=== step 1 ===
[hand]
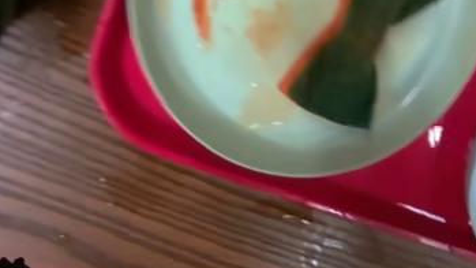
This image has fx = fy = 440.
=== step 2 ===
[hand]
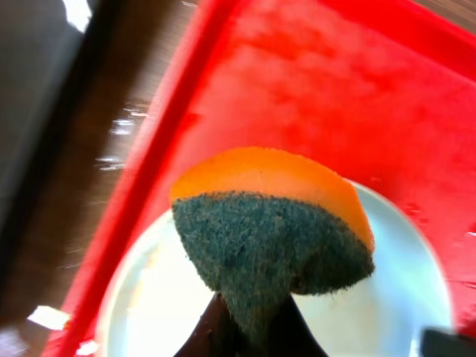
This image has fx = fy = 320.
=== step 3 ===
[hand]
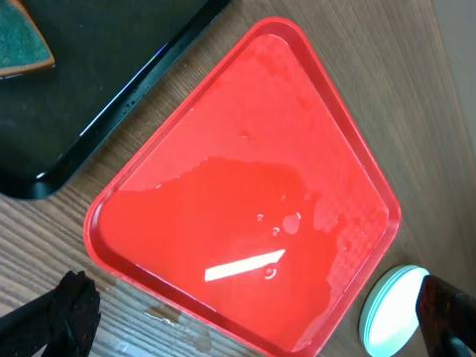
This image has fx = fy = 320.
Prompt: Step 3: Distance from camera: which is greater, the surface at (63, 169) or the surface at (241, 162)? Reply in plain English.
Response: The surface at (241, 162) is farther.

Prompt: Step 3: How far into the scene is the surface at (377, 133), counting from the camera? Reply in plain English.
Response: The camera is 45.3 cm from the surface at (377, 133).

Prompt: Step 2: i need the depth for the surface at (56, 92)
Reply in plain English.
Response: Maybe 17.4 cm.

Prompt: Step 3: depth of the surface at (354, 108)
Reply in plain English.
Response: The depth is 41.8 cm.

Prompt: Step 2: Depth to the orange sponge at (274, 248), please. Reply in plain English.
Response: Around 7.2 cm.

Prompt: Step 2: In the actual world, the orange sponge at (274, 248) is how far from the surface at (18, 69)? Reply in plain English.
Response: approx 17.5 cm

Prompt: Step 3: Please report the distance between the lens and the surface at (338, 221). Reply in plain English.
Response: About 45.0 cm.

